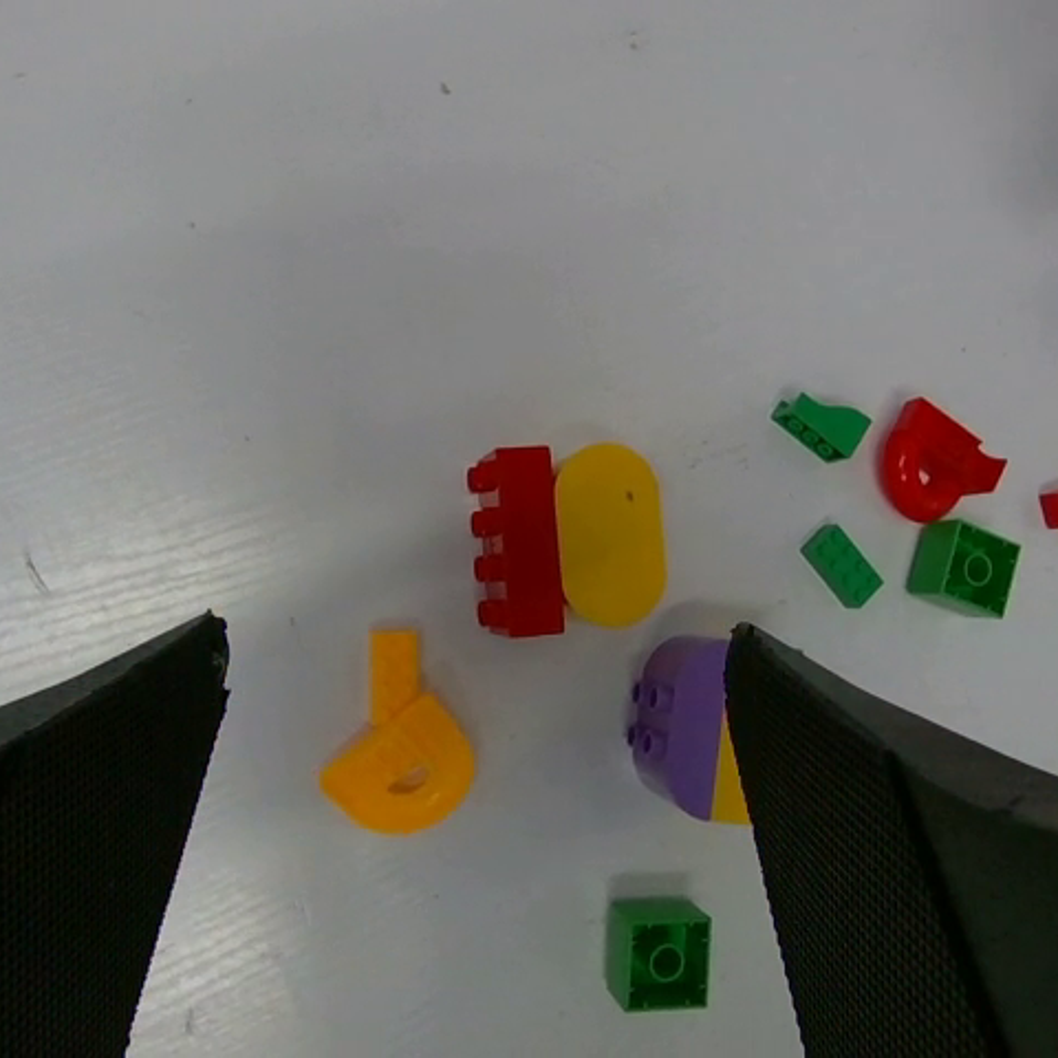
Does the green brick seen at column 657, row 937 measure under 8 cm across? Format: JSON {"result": true}
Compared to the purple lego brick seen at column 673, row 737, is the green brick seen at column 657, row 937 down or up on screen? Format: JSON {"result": "down"}
